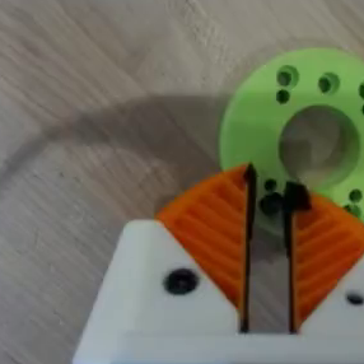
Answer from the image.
What margin of depth does pixel 293,167 have over pixel 194,266?
1. 2.7 inches
2. 1.5 inches
1. 2.7 inches
Would pixel 201,18 be more than 6 inches from the camera in this shot?
1. No
2. Yes
2. Yes
which is nearer, the lime-green disc at 316,134 or pixel 165,342
1. pixel 165,342
2. the lime-green disc at 316,134
1. pixel 165,342
